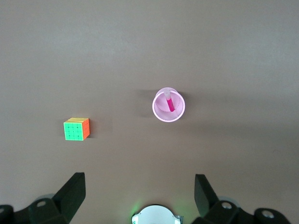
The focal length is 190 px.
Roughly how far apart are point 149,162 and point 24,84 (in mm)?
503

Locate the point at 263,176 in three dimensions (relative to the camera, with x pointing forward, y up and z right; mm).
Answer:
(654, -230, 408)

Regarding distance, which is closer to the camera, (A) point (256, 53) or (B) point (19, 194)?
(A) point (256, 53)

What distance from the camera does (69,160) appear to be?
0.687m

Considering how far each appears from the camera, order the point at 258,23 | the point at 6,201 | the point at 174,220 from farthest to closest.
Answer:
1. the point at 6,201
2. the point at 174,220
3. the point at 258,23

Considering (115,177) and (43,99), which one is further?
(115,177)

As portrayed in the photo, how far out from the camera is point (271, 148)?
2.057 ft

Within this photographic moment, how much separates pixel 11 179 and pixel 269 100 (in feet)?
3.214

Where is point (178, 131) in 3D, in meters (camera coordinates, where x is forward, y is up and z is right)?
(0.633, -0.068, 0.098)

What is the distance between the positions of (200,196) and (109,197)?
26.50 inches

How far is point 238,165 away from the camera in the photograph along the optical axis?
650 millimetres

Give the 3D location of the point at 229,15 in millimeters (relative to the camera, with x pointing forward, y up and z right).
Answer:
(535, 280, 232)

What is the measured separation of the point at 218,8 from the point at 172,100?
29.4 cm

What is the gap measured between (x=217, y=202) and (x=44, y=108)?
2.201ft

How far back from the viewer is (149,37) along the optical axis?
56.5cm

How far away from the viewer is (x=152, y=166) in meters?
0.672

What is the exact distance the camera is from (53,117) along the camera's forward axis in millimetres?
648

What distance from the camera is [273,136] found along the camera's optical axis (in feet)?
2.021

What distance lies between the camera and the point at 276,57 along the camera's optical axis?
1.824ft

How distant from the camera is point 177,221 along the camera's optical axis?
69.9cm

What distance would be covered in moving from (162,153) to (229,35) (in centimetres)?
43.1

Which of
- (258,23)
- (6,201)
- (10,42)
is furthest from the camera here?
(6,201)

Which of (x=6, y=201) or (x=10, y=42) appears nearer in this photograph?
(x=10, y=42)
